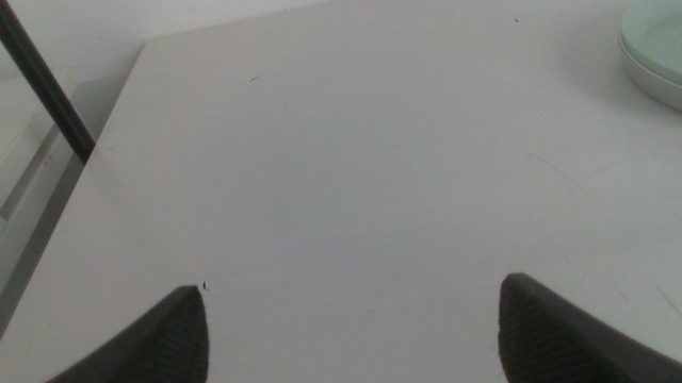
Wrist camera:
1. Should the TCP slide left or right to align with the dark pole located at x=44, y=86?
Left
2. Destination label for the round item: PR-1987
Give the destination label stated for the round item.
PR-1987
3. Is the dark pole located at x=44, y=86 still farther away than 6 inches along the line the tool tip is pointing?
Yes
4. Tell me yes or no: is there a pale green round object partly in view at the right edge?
Yes, at the upper right
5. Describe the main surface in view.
A plain white tabletop with some scuffs
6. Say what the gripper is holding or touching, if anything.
The gripper isn't holding or touching anything.
